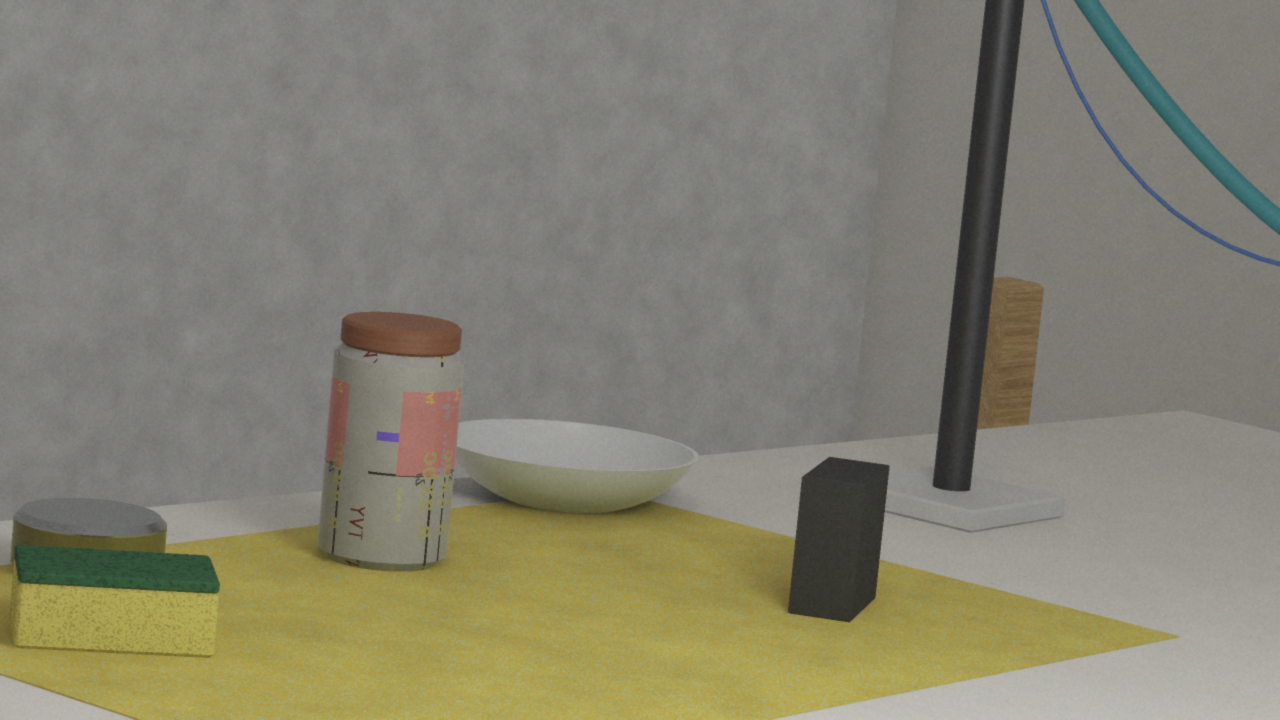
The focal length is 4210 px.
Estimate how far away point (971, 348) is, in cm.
276.4
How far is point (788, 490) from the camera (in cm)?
280.6
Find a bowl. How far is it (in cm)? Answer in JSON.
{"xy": [573, 447], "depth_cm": 275.6}
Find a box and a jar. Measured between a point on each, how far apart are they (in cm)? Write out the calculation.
Box: pixel (838, 539), depth ≈ 240.6 cm
Jar: pixel (391, 442), depth ≈ 241.0 cm
Offset in the image plane ≈ 26.2 cm
Depth offset = 241.0 - 240.6 = 0.4 cm
Distance = sqrt(offset in the image plane^2 + depth offset^2) = sqrt(26.2^2 + 0.4^2) = 26.2 cm
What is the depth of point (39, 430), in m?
5.101
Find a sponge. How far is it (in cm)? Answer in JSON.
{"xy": [114, 601], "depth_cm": 216.1}
